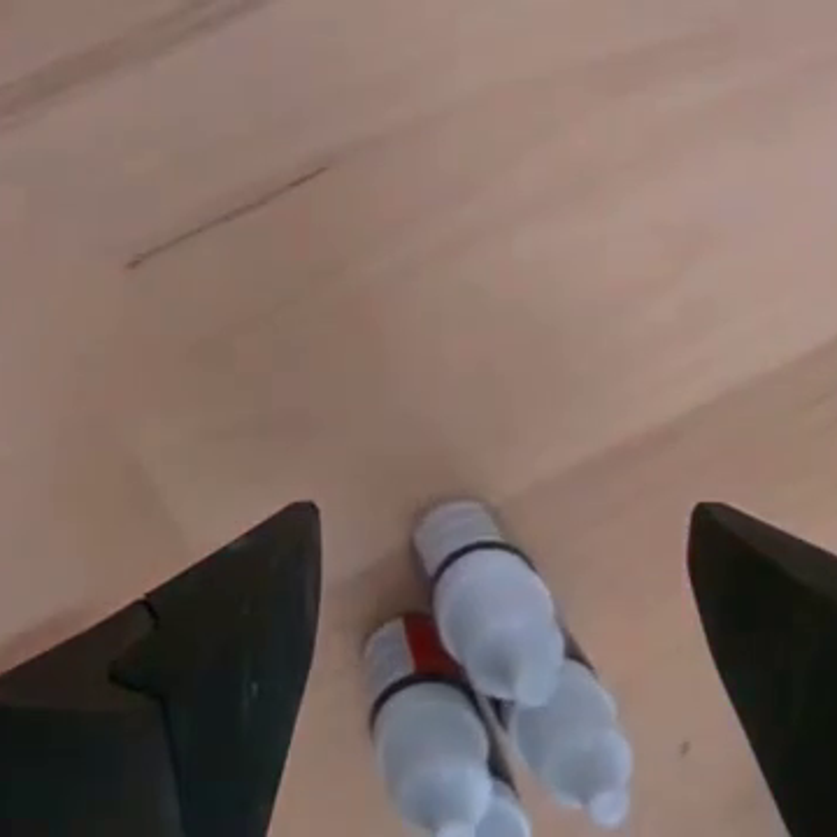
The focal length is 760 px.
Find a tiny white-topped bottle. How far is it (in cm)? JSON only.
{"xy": [491, 594], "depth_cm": 10.7}
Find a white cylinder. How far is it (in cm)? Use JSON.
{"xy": [428, 724], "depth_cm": 11.2}
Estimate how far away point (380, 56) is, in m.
0.119
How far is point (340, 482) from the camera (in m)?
0.135
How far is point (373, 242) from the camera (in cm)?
12.6
